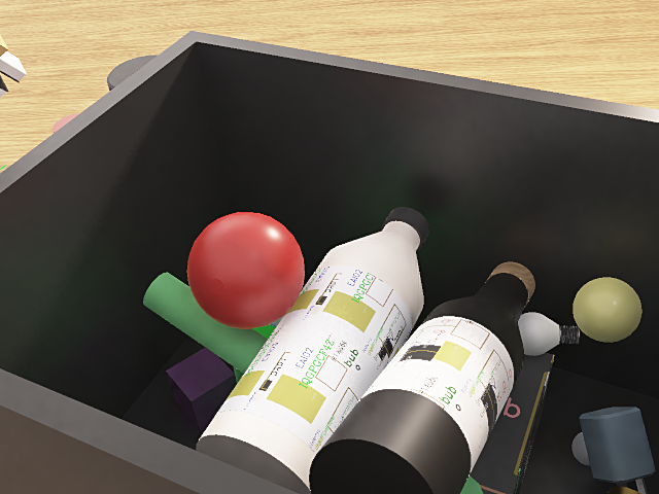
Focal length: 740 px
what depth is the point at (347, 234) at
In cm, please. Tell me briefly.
About 55.8 centimetres from the camera.
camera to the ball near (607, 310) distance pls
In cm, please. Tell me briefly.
About 43.5 centimetres from the camera.
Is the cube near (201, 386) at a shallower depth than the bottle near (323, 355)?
Nope.
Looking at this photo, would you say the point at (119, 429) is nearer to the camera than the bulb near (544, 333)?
Yep.
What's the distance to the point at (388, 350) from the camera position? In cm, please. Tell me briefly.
It's about 40.6 centimetres away.
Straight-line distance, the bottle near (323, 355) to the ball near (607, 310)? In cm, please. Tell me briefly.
My estimate is 17.7 centimetres.
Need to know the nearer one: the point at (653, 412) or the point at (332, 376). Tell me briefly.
It looks like the point at (332, 376) is nearer.
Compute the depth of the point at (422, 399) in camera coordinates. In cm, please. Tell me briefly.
Approximately 32.2 centimetres.
